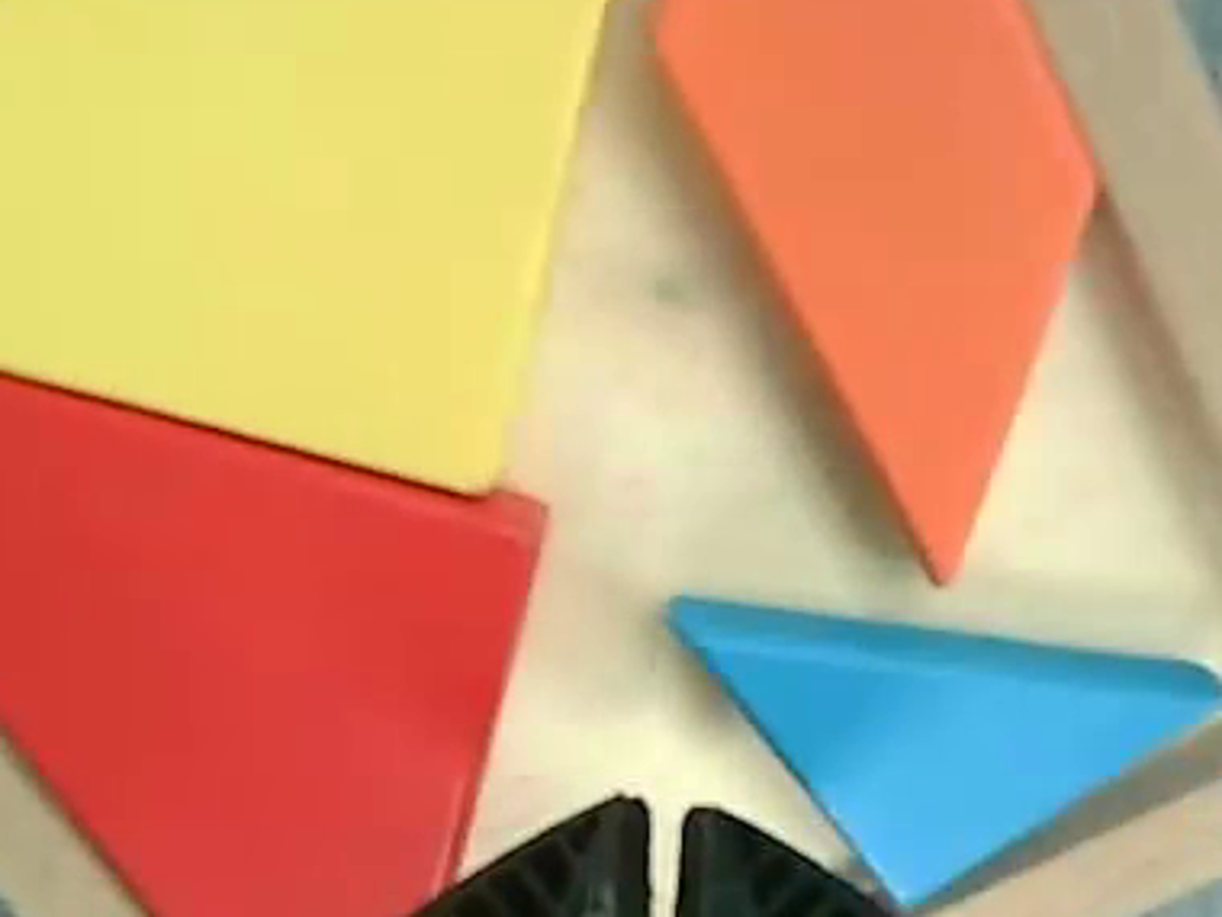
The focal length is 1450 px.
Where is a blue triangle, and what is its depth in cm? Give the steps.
Position in the image: (953, 715)
Opposite edges: (915, 906), (951, 631)
Apparent span = √((951 - 915)² + (906 - 631)²) = 277 px
Actual span ≈ 2.5 cm
Depth = focal length · actual span / apparent span = 1450 · 2.5 / 277 = 13.1 cm
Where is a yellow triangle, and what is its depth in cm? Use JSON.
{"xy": [223, 117], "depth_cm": 10.6}
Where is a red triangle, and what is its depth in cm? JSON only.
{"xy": [165, 667], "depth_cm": 12.2}
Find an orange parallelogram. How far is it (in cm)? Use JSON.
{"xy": [885, 152], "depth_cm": 10.8}
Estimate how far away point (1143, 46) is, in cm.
10.7
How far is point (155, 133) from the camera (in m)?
0.107
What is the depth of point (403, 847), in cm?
12.8
